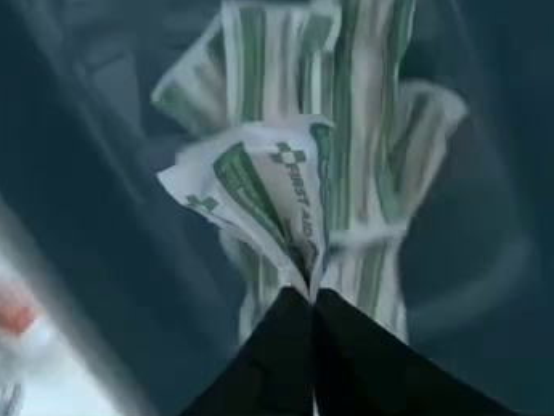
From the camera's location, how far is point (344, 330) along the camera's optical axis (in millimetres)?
83

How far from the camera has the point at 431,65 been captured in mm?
150

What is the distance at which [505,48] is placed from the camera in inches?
5.58

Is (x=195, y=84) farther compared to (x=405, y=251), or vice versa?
(x=405, y=251)

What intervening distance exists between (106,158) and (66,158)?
15 millimetres

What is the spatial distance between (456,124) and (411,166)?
0.018 meters

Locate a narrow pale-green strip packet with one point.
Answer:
[285,196]

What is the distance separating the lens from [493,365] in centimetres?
17.3

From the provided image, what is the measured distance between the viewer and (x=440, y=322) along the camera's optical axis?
0.606 ft

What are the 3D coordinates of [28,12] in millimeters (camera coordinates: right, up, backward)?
(-69, 54, -142)

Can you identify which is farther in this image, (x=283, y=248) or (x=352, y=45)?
(x=352, y=45)

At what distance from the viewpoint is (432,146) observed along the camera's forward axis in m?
0.154

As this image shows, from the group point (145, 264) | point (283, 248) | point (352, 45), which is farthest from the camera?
point (145, 264)

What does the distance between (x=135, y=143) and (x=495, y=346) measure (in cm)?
13.6

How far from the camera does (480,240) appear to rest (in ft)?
0.566

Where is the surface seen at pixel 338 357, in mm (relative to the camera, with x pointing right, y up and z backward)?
(9, -23, -79)

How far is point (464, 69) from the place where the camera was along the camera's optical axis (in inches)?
5.91

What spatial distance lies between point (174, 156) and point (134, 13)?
42mm
